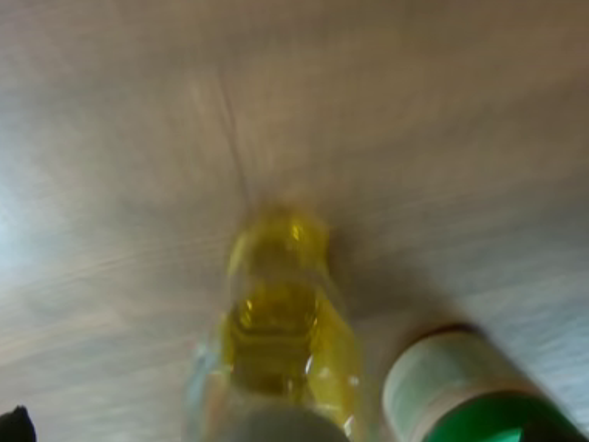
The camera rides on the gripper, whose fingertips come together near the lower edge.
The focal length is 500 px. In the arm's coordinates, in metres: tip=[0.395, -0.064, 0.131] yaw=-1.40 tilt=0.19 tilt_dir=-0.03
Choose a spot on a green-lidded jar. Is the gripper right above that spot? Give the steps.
Green-lidded jar: pixel (463, 401)
Going straight down, the gripper lands at: (265, 266)
Gap right in the image ≈ 0.072 m
Gap up in the image ≈ -0.039 m
Image right, in the arm's axes = (cos(yaw), sin(yaw)) = (cos(-1.40), sin(-1.40)) = (0.170, -0.985)
Image up, in the arm's axes = (-sin(yaw), cos(yaw)) = (0.985, 0.170)
Move = gap right * image right + gap up * image up = 0.072 * (0.170, -0.985) + (-0.039) * (0.985, 0.170) = (-0.026, -0.078) m
Goal = tip + move = (0.395, -0.064) + (-0.026, -0.078) = (0.369, -0.142) m
Distance to move = sqrt((-0.026)^2 + (-0.078)^2) = 0.082 m
Lined up (within 0.02 m)? 0.082 >= 0.02, so no
